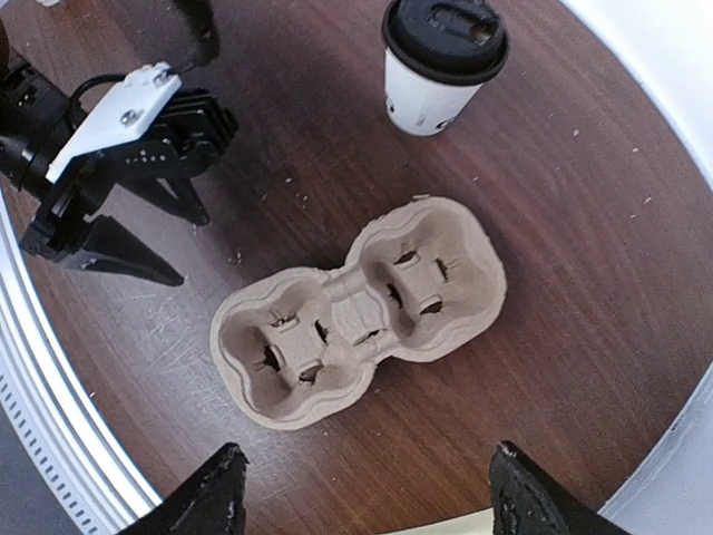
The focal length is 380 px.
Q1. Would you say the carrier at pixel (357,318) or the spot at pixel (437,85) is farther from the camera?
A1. the carrier at pixel (357,318)

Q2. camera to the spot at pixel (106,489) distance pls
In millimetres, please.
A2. 263 millimetres

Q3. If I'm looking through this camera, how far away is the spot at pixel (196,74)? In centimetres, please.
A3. 32.1 centimetres

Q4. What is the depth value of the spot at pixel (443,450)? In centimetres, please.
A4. 28.8 centimetres

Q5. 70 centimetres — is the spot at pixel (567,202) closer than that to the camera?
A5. yes

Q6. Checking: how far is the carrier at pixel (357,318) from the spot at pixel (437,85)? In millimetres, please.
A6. 163 millimetres

